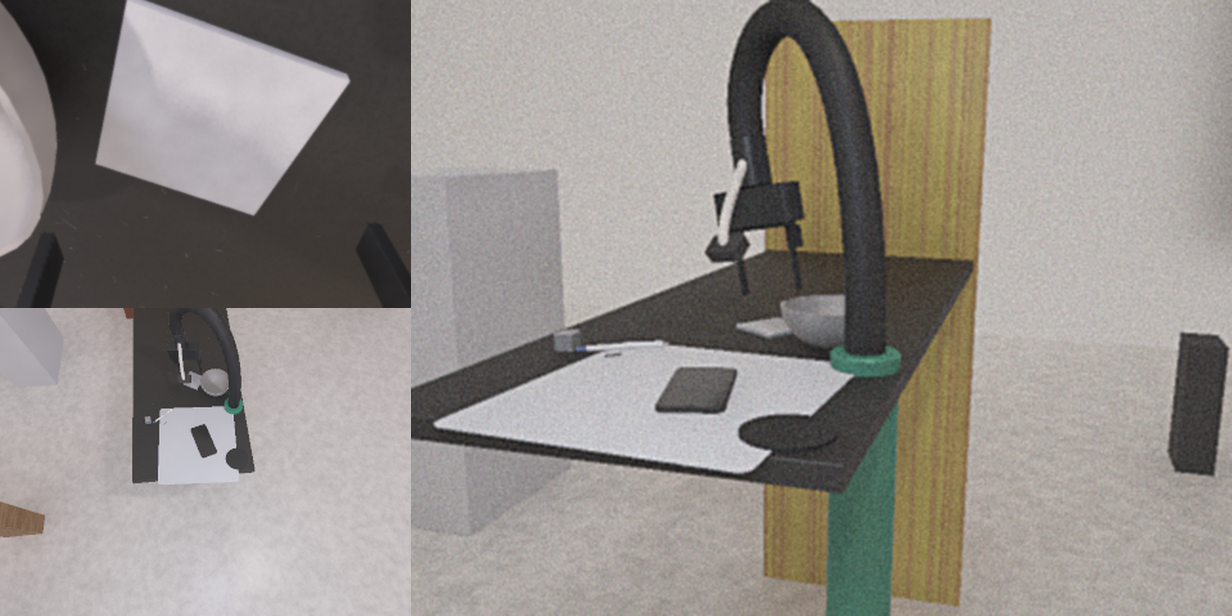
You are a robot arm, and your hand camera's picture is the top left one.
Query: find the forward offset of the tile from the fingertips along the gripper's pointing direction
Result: roughly 51 mm
